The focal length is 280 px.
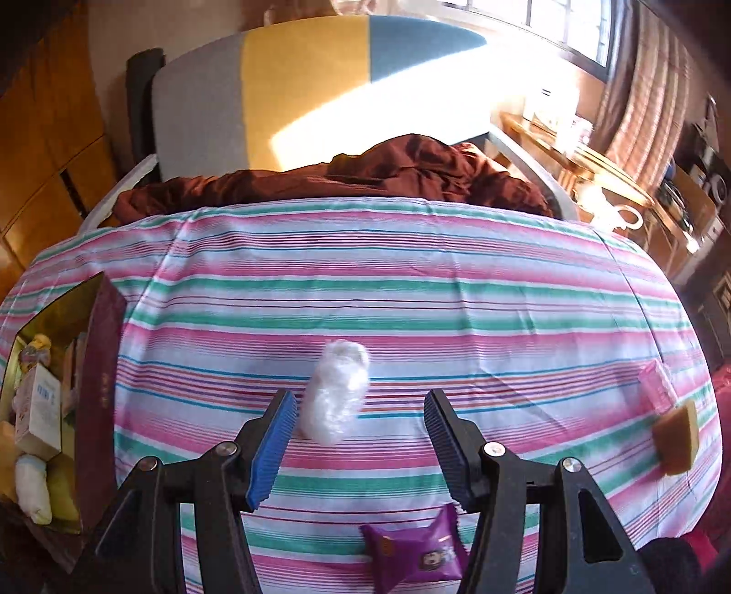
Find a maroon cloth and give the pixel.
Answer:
(366, 176)

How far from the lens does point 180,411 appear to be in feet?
0.630

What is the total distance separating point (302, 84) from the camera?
0.594 m

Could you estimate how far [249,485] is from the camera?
63 millimetres

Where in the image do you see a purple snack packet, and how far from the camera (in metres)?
(418, 555), 0.116 metres

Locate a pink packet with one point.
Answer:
(656, 389)

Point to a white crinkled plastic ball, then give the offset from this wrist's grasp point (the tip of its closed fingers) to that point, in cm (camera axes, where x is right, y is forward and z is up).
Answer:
(336, 395), offset (-1.6, 4.8, -1.3)

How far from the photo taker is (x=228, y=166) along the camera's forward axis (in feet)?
2.518

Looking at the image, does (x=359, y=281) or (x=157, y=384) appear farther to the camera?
(x=359, y=281)

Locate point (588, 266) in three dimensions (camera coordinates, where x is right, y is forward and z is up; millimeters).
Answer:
(340, 309, 78)

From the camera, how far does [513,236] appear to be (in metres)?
0.331

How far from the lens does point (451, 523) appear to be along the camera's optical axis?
0.131 m

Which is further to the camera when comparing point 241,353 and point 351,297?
point 351,297

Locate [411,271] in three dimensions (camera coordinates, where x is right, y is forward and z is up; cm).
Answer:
(5.5, 28.7, 4.9)

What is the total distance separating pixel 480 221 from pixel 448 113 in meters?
0.598

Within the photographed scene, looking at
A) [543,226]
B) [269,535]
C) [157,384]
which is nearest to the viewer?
[269,535]

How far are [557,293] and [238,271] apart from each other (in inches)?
14.63

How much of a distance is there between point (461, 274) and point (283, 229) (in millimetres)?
217

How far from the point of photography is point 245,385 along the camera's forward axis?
21.2 cm

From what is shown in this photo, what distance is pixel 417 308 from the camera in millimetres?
261

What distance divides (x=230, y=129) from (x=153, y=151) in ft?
1.303
